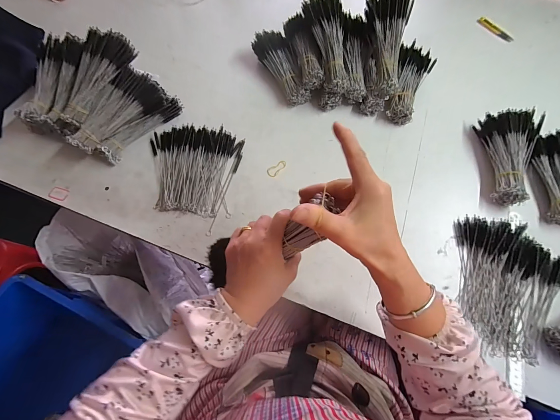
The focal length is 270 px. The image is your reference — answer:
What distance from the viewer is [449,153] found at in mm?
610

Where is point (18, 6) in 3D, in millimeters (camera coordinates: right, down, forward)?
(-747, -580, 779)

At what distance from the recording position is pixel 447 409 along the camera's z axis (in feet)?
0.895

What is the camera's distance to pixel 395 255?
0.851 ft

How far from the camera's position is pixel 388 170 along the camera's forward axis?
0.586 m

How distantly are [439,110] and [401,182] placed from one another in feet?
0.826

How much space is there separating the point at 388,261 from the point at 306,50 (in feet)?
1.842

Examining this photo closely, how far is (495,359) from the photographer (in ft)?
1.398

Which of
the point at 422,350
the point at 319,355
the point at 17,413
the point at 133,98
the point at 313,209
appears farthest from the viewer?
the point at 17,413

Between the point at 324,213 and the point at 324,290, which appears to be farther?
the point at 324,290

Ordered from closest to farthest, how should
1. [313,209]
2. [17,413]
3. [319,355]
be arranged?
[313,209] < [319,355] < [17,413]

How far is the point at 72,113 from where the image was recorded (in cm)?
52.5

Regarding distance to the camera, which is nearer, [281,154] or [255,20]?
[281,154]

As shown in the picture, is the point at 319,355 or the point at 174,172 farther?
the point at 174,172

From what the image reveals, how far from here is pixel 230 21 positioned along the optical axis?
810 mm

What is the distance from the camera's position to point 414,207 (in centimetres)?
55.1

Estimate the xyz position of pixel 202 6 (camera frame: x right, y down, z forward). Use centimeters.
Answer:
(-24.0, -62.6, 84.2)

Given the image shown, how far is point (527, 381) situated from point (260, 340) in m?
0.421

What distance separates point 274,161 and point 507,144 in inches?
18.86

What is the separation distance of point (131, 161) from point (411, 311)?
0.579m

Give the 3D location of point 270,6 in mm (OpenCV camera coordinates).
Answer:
(-29, -624, 836)

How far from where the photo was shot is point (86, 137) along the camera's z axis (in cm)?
52.7

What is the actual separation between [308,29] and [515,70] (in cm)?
61.5
